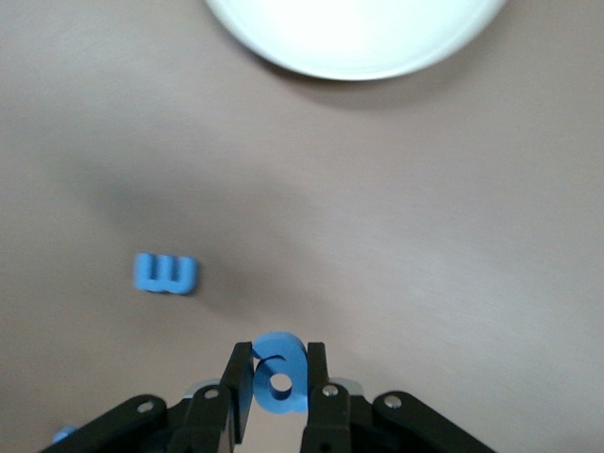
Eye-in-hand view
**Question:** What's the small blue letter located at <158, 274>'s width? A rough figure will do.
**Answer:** 2 centimetres

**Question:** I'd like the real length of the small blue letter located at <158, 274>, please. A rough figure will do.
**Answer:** 4 centimetres

